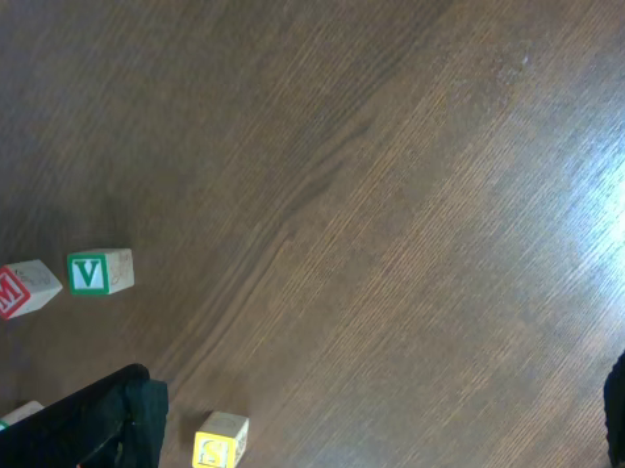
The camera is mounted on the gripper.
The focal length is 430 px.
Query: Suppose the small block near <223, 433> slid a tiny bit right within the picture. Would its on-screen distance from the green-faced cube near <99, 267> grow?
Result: yes
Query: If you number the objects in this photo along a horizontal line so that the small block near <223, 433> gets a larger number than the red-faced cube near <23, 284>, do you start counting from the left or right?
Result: left
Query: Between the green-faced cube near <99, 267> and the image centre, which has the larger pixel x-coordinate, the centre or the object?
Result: the centre
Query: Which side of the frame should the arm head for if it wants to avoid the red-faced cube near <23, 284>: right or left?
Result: right
